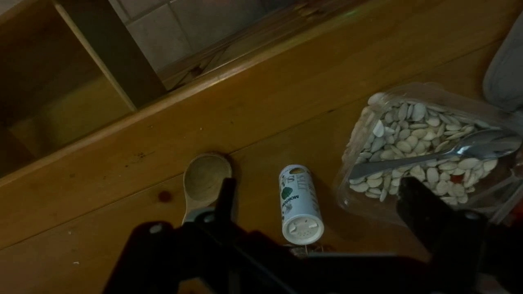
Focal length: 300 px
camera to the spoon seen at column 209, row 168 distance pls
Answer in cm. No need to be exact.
Roughly 37 centimeters from the viewpoint.
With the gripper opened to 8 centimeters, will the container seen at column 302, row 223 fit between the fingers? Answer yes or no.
yes
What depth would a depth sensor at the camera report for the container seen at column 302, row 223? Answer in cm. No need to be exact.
About 30 centimeters from the camera.
